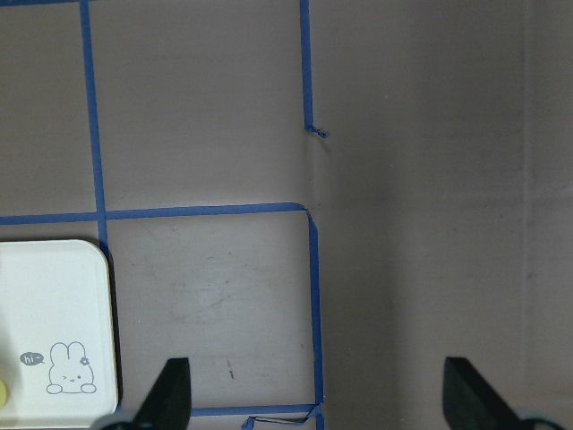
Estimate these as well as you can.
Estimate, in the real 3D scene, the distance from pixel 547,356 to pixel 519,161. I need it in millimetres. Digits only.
229
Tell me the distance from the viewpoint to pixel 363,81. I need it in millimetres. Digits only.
455
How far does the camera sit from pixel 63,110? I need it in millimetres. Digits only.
462
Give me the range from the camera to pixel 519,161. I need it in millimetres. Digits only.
462
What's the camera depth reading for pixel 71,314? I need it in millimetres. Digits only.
482
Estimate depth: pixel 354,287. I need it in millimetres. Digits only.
477
